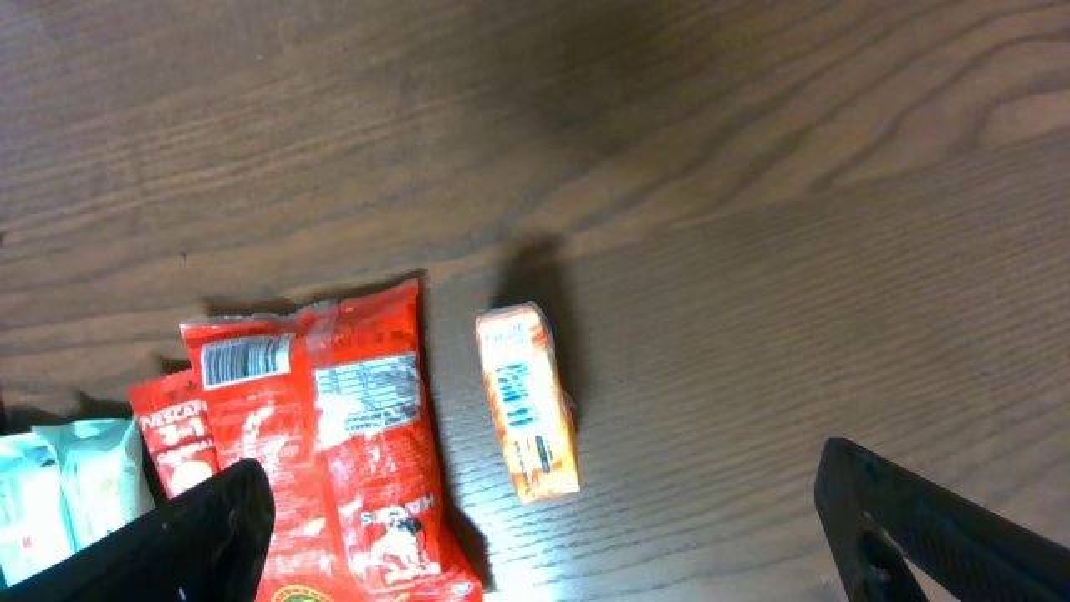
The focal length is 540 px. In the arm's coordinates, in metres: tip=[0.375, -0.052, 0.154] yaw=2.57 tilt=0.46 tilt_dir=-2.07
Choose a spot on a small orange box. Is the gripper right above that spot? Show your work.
Small orange box: pixel (525, 395)
Where the gripper would land: (542, 398)
Gap right in the image ≈ -0.006 m
Gap up in the image ≈ 0.001 m
Image right, in the arm's axes = (cos(yaw), sin(yaw)) = (cos(2.57), sin(2.57)) = (-0.841, 0.541)
Image up, in the arm's axes = (-sin(yaw), cos(yaw)) = (-0.541, -0.841)
Move = gap right · image right + gap up · image up = -0.006 · (-0.841, 0.541) + 0.001 · (-0.541, -0.841) = (0.005, -0.004) m
New position = tip + move = (0.375, -0.052) + (0.005, -0.004) = (0.380, -0.056) m
Distance to move = √(0.005² + (-0.004)²) = 0.006 m
Lined up (within 0.02 m)? 0.006 < 0.02, so yes
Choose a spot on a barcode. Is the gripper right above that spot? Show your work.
Barcode: pixel (239, 360)
Where the gripper would land: (542, 398)
Gap right in the image ≈ -0.134 m
Gap up in the image ≈ 0.012 m
Image right, in the arm's axes = (cos(yaw), sin(yaw)) = (cos(2.57), sin(2.57)) = (-0.841, 0.541)
Image up, in the arm's axes = (-sin(yaw), cos(yaw)) = (-0.541, -0.841)
Move = gap right · image right + gap up · image up = -0.134 · (-0.841, 0.541) + 0.012 · (-0.541, -0.841) = (0.106, -0.083) m
New position = tip + move = (0.375, -0.052) + (0.106, -0.083) = (0.481, -0.135) m
Distance to move = √(0.106² + (-0.083)²) = 0.135 m
Lined up (within 0.02 m)? 0.135 ≥ 0.02, so no
